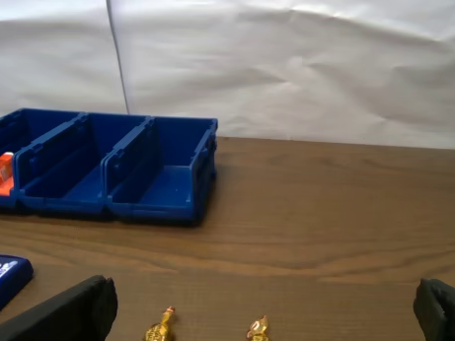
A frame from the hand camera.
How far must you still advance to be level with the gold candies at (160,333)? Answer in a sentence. Depth-wise, along the approach, the gold candies at (160,333) lies in front of the fingers by 0.09 meters.
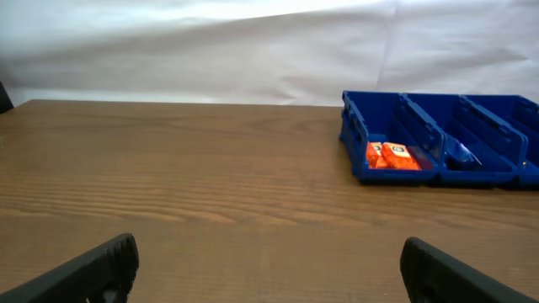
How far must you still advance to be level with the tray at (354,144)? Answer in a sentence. Depth-wise, along the approach, the tray at (354,144) lies in front of the fingers by 0.30 meters.
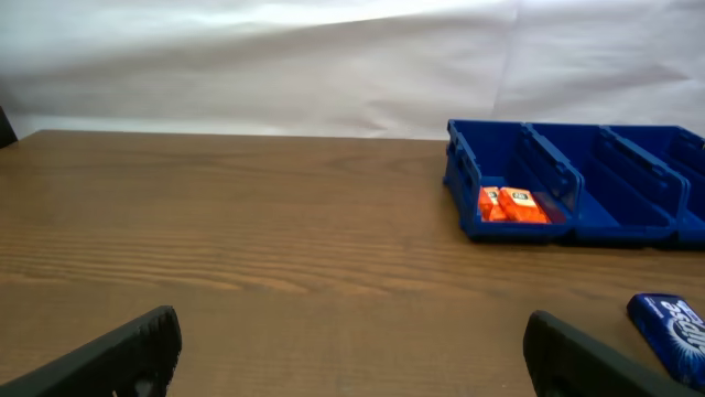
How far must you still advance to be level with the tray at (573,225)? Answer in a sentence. Depth-wise, along the approach, the tray at (573,225) lies in front of the fingers by 0.24 meters.
